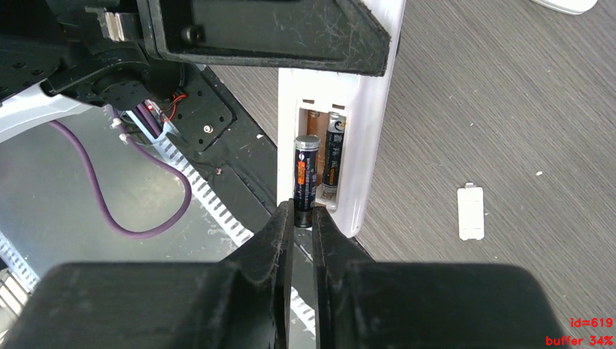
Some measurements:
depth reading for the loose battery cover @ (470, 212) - 0.328 m
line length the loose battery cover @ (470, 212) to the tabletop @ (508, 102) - 0.115 m
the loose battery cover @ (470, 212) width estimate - 0.026 m
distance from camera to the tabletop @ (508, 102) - 0.299 m
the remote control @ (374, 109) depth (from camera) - 0.130 m
